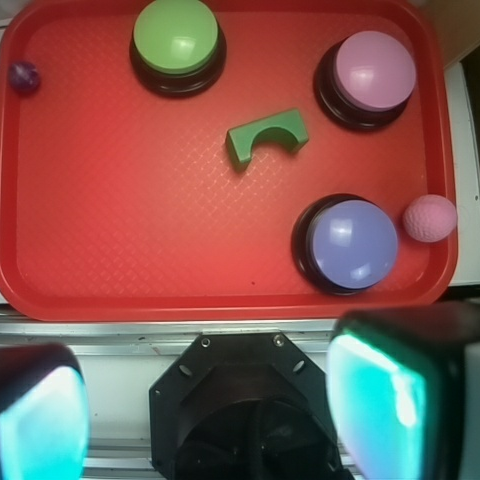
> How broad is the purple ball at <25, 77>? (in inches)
roughly 1.1 inches
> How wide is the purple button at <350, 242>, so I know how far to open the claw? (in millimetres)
I'd put it at 71 millimetres.
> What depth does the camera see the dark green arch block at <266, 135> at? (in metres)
Close to 0.274 metres.
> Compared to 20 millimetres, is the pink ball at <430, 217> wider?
Yes.
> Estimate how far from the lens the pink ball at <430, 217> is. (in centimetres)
Maybe 26.2 centimetres.
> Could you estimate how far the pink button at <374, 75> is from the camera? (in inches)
That's 10.3 inches.
